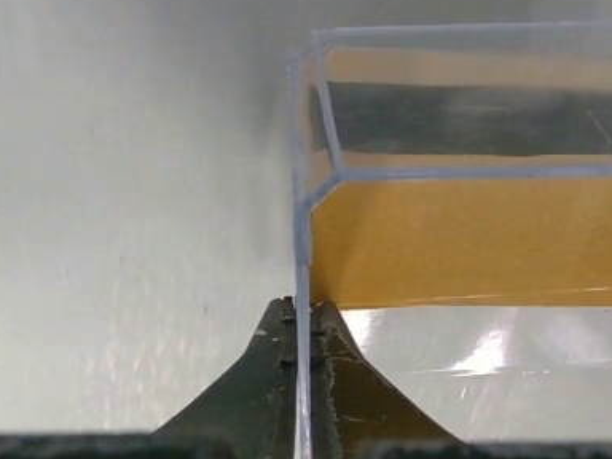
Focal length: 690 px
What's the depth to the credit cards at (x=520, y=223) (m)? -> 0.138m
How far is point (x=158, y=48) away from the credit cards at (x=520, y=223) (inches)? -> 3.3in
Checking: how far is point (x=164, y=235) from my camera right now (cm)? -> 16.8cm
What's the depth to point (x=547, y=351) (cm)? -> 22.7cm
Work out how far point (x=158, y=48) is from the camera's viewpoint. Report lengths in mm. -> 144mm
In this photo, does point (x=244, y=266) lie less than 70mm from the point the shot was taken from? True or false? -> False
